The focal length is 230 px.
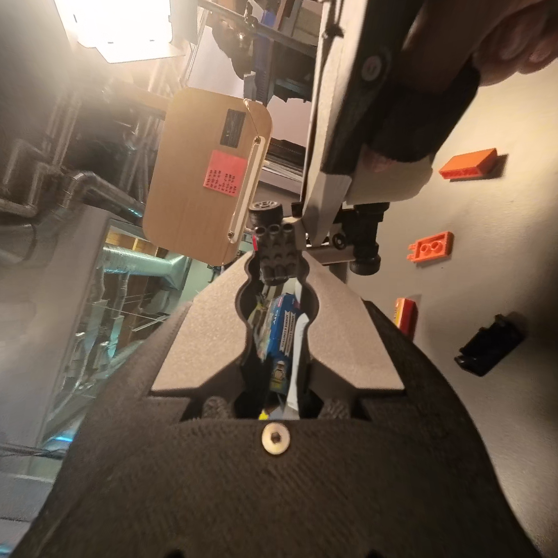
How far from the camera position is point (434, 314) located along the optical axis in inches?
5.65

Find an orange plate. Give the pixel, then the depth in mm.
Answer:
(432,249), 156 mm

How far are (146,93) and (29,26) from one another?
895 millimetres

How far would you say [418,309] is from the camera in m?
0.157

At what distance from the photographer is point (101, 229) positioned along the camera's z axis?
2.577m

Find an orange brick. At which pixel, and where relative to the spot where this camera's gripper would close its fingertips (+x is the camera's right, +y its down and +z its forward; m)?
[466,164], offset (0.113, -0.054, -0.011)

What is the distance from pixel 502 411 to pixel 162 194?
0.605m

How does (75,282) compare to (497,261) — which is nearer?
(497,261)

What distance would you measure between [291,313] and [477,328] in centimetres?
28.8

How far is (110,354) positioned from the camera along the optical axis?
4208mm

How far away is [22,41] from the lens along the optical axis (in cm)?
194.2

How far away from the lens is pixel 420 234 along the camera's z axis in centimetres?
17.8

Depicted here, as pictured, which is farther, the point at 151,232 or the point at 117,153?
the point at 117,153

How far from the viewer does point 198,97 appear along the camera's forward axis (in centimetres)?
48.7

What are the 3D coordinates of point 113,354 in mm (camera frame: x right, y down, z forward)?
(-3277, 1507, 4643)

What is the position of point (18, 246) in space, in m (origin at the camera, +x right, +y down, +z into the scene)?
(-2.400, -0.304, 2.154)

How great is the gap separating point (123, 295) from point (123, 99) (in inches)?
117.96

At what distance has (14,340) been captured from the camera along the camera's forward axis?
2.374 m

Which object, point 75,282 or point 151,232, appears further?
point 75,282
